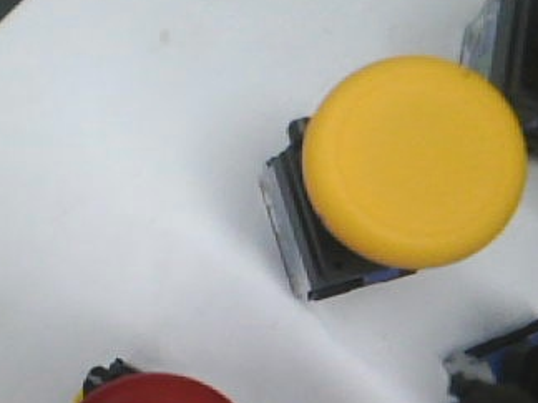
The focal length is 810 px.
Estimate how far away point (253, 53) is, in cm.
22.2
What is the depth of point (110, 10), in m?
0.22
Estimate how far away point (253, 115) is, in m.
0.22
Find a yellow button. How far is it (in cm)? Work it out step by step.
Location: (415, 160)
Edge pixels: (304, 162), (525, 162)
Size in the image = 525 − 304 = 221 px
Physical size ≈ 3.8 cm
Distance = focal length × physical size ÷ size in the image = 810 × 3.8 ÷ 221 = 13.9 cm
